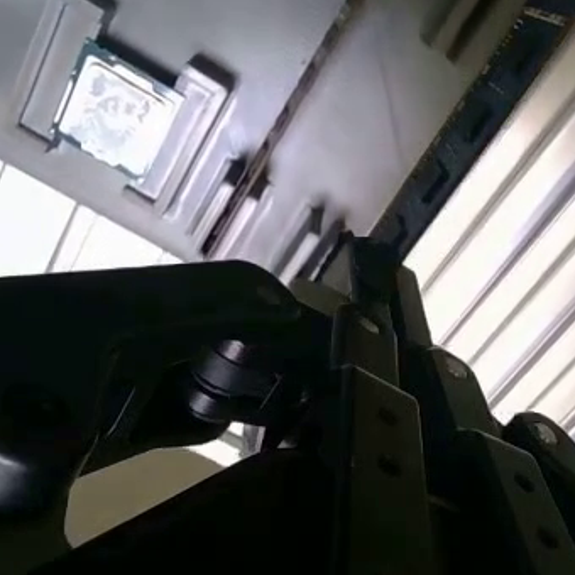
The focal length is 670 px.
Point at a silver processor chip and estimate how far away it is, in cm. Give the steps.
Pixel: (117, 114)
Edge pixels: (67, 89), (163, 139)
Size in the image = √((163 - 67)² + (139 - 89)²) = 108 px
Actual size ≈ 3.6 cm
Depth = focal length × actual size / size in the image = 670 × 3.6 / 108 = 22.3 cm
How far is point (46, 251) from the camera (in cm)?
28.2
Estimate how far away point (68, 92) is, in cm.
23.4
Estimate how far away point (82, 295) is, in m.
0.089
